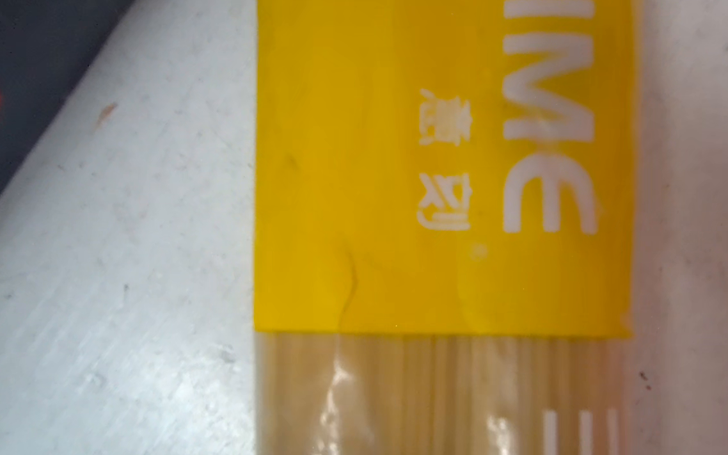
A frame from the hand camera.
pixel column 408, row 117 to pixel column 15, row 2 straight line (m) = 0.075
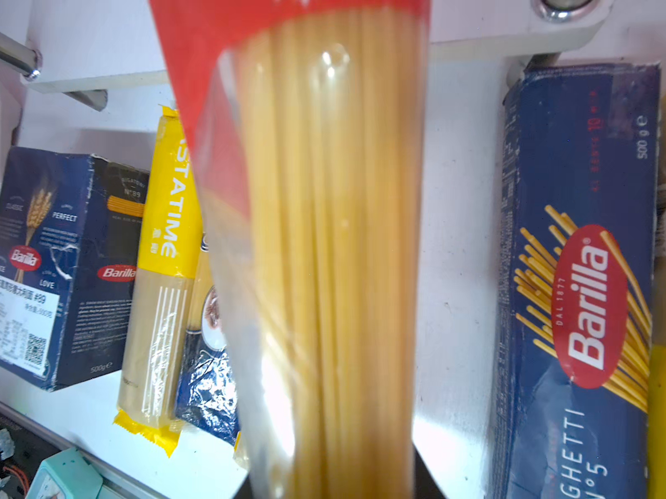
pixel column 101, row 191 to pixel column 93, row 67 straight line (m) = 0.109
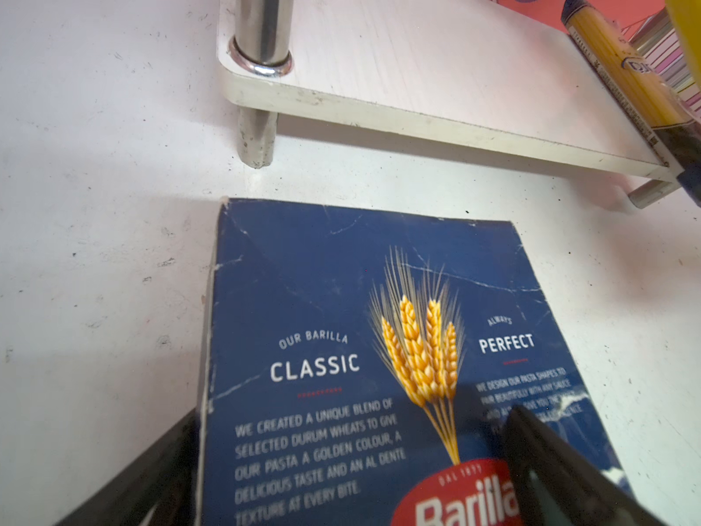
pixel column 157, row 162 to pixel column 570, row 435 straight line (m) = 0.236
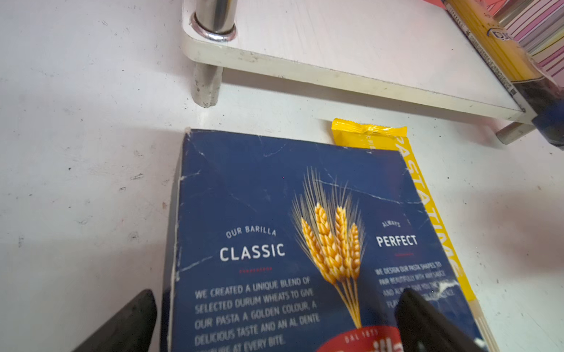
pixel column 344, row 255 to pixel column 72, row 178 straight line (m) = 0.167
